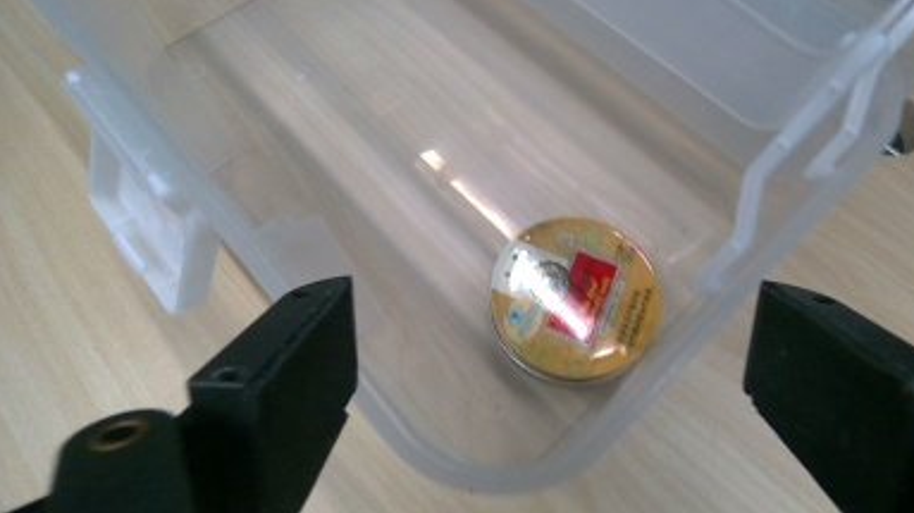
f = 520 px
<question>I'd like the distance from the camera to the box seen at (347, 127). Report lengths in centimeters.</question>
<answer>It's about 27.8 centimeters away.</answer>
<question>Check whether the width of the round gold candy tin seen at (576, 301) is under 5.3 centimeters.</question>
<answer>nope</answer>
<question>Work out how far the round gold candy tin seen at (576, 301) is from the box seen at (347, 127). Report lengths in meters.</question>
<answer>Estimated: 0.158 meters.</answer>
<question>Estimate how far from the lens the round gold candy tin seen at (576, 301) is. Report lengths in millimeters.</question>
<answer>214 millimeters from the camera.</answer>
